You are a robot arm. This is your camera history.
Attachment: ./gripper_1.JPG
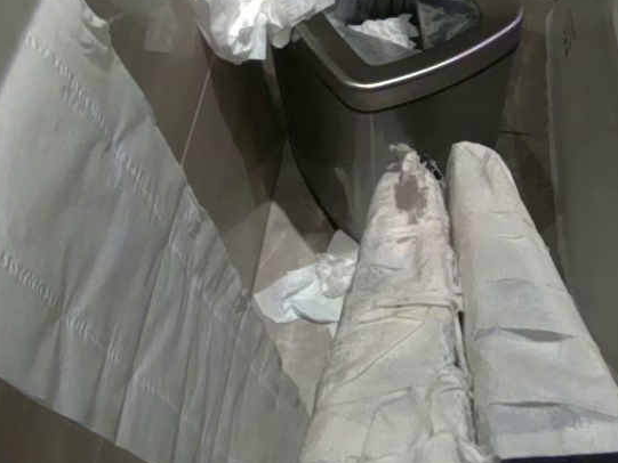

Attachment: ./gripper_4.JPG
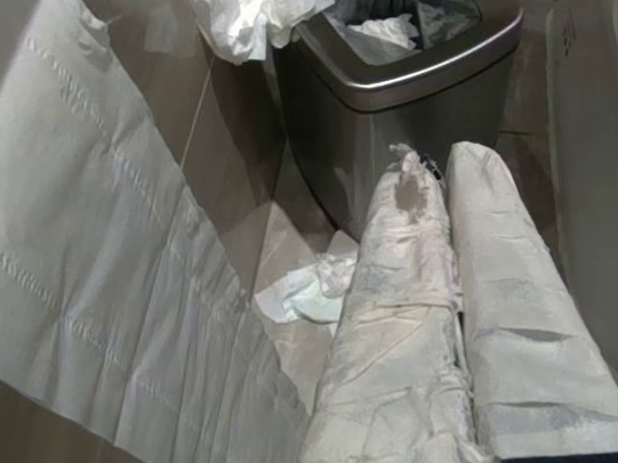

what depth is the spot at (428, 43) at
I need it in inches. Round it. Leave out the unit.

28

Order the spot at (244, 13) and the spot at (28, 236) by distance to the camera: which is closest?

spot at (28, 236)

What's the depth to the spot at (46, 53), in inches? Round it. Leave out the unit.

8

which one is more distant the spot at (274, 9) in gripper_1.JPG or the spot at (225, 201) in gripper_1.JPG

spot at (225, 201) in gripper_1.JPG

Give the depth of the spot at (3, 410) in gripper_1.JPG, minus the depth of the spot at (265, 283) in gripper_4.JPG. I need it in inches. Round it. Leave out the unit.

-17

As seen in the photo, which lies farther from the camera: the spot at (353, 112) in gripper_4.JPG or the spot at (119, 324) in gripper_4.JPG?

spot at (353, 112) in gripper_4.JPG

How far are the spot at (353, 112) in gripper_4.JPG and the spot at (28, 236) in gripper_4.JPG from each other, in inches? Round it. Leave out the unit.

16

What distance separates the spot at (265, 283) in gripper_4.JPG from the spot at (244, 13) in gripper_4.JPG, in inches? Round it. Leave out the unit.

13

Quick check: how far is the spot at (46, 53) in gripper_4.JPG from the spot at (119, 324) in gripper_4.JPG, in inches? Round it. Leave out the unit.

4

